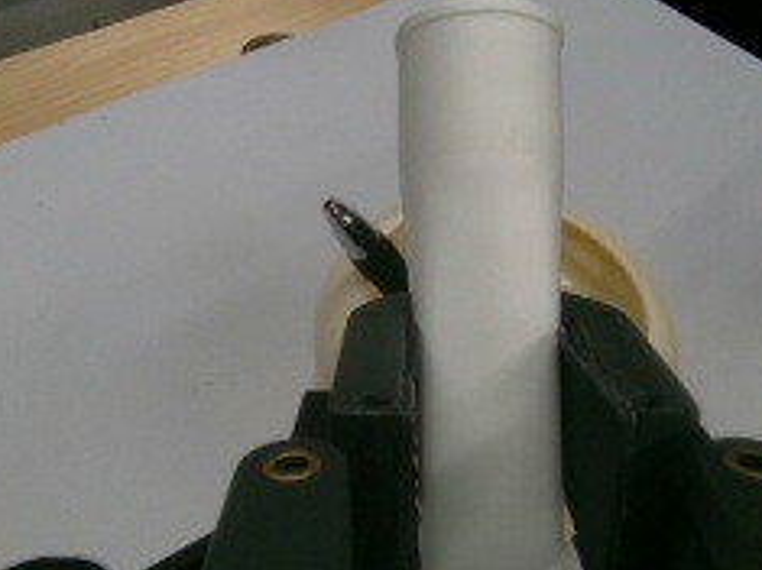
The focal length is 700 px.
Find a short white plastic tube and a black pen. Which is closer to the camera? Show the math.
Short white plastic tube: pixel (478, 43), depth ≈ 8.3 cm
Black pen: pixel (371, 254), depth ≈ 17.5 cm
Compare the depths: 8.3 < 17.5
Answer: short white plastic tube
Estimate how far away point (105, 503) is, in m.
0.244
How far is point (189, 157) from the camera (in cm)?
35.4
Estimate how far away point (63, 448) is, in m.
0.254
